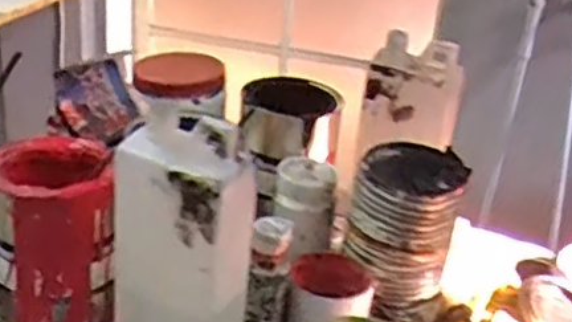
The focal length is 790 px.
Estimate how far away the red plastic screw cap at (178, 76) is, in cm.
86.2
